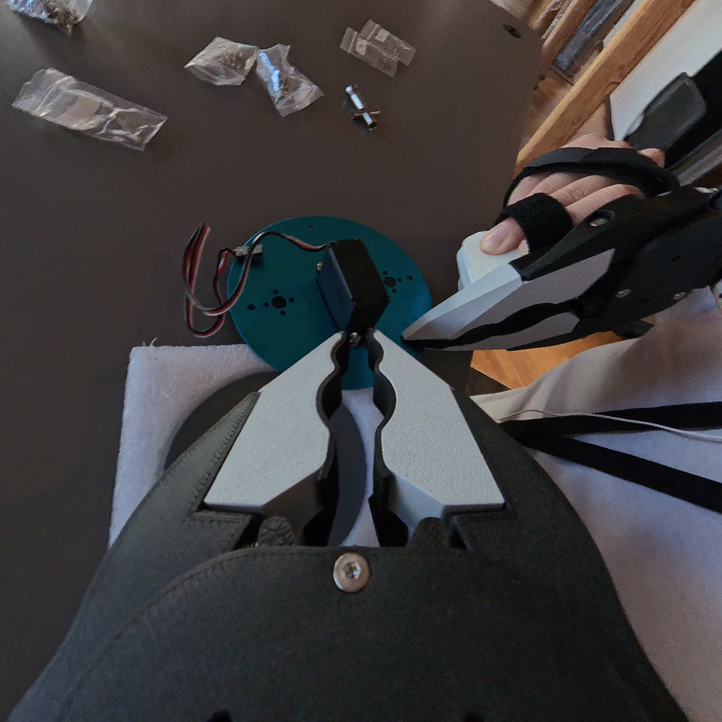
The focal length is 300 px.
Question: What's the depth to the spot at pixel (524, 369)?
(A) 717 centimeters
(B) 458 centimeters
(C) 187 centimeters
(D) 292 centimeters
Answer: (C)

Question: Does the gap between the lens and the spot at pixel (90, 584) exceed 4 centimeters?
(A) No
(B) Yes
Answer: (B)

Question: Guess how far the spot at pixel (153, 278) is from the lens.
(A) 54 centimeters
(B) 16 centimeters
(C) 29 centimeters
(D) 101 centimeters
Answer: (B)

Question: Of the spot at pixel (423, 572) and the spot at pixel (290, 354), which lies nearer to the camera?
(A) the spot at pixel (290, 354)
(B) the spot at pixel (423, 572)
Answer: (B)

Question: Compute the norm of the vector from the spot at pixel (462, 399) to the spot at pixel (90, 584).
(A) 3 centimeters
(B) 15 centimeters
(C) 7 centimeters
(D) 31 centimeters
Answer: (B)

